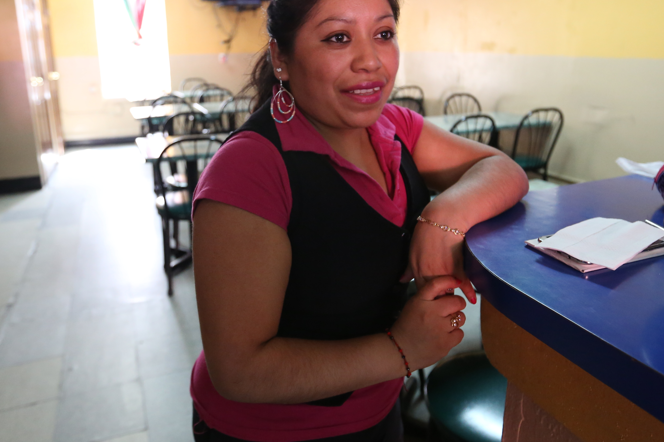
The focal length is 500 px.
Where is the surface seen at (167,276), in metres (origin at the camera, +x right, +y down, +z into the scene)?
(-1.07, 0.35, 3.27)

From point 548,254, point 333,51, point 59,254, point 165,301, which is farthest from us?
point 59,254

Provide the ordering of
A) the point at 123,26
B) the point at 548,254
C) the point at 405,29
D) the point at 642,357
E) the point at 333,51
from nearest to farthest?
1. the point at 642,357
2. the point at 548,254
3. the point at 333,51
4. the point at 405,29
5. the point at 123,26

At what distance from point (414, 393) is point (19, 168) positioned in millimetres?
5109

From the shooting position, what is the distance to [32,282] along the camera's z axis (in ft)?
11.1

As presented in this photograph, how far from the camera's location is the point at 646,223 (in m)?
0.68

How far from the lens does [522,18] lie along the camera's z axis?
4.56 meters

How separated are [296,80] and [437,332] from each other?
0.48 meters

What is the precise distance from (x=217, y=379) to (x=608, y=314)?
532 mm

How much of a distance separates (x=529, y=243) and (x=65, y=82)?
8.42 m

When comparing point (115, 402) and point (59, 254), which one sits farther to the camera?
point (59, 254)

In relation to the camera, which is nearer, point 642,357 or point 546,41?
point 642,357

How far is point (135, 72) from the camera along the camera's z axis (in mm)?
7983

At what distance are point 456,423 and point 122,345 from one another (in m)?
1.96

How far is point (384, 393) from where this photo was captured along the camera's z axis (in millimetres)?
1003

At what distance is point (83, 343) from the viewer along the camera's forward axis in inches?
107

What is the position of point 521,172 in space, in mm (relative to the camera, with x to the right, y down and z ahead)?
(344, -92, 901)

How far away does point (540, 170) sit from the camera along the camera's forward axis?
15.5ft

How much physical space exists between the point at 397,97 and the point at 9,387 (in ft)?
15.5

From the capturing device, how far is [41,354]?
263 cm

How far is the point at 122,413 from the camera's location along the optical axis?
2.23 m

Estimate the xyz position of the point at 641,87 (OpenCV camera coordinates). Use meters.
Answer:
(2.33, -1.02, 3.69)

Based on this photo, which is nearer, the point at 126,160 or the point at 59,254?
the point at 59,254
